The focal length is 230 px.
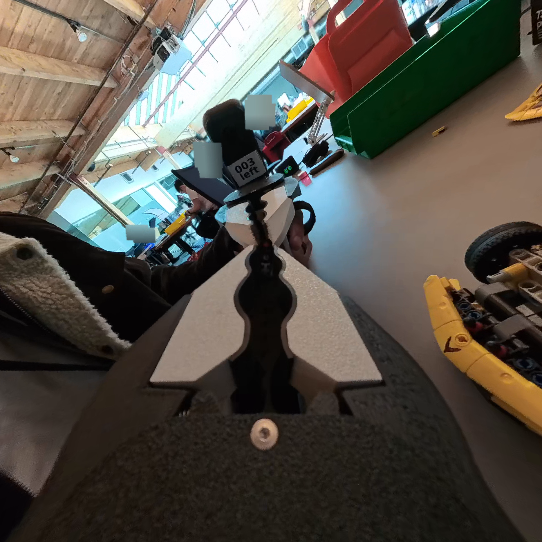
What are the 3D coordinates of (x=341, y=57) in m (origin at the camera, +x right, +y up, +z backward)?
(0.252, 0.755, -0.841)

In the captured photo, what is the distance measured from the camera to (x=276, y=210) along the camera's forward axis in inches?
7.27

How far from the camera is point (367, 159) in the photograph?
20.19 inches

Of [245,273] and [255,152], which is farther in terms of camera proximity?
[255,152]

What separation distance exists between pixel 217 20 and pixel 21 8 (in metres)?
3.239

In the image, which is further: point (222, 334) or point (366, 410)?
point (222, 334)

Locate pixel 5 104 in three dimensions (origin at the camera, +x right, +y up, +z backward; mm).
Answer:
(-3773, 2375, -3325)

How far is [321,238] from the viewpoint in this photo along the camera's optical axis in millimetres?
384

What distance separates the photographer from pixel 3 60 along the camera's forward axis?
8.867 feet

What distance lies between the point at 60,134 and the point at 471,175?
6.175 metres

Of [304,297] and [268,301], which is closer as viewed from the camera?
[304,297]

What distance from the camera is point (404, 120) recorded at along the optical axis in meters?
0.450

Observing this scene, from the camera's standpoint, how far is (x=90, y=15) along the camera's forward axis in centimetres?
325.8

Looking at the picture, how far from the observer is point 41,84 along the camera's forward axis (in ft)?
11.436

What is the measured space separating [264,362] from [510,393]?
0.173 m

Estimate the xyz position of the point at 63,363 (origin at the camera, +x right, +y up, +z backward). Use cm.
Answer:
(-22.4, -10.0, -25.0)

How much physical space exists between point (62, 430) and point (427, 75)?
70.4 centimetres

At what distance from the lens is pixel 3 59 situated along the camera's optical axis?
2.699 metres

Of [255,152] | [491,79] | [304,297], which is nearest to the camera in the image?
[304,297]

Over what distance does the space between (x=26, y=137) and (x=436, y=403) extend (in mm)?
5796

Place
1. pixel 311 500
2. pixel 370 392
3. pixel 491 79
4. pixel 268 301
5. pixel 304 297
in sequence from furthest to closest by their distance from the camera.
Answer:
pixel 491 79 → pixel 268 301 → pixel 304 297 → pixel 370 392 → pixel 311 500

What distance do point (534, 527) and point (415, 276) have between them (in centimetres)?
15.8

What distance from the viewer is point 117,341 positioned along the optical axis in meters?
0.275
